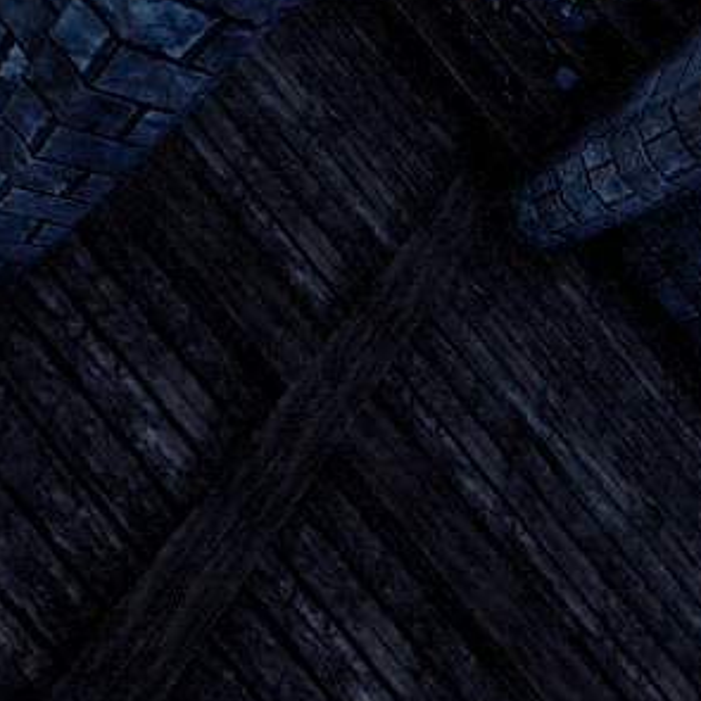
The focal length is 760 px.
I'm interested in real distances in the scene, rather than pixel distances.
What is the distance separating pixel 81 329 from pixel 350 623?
167cm

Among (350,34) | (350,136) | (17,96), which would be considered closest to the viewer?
(17,96)

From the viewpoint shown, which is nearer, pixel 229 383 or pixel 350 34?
pixel 229 383

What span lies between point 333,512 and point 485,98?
9.60ft

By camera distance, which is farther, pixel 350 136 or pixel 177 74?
pixel 350 136

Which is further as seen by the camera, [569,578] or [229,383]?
[569,578]

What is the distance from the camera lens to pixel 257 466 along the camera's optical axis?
3385 mm

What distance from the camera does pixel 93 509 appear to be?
288cm

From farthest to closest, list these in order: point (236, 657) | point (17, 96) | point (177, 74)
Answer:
point (236, 657) > point (17, 96) > point (177, 74)

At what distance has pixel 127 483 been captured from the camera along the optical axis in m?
3.00

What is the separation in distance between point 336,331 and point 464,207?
154 cm

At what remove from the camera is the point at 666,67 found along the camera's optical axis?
5163 millimetres

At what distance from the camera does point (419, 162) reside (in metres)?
4.86

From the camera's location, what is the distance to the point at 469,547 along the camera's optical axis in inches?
161

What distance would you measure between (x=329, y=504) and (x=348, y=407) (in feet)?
1.51

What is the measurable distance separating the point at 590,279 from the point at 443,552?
2.58m

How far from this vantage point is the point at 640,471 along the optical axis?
5.31m

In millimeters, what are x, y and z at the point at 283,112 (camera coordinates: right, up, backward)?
(-374, 1351, -4181)

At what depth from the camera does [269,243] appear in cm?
383

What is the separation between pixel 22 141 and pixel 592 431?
4.05 meters

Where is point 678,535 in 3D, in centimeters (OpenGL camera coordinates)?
(188, -102, -535)

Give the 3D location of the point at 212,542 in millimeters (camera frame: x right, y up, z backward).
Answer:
(-563, -730, -3149)

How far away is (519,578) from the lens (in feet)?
14.1
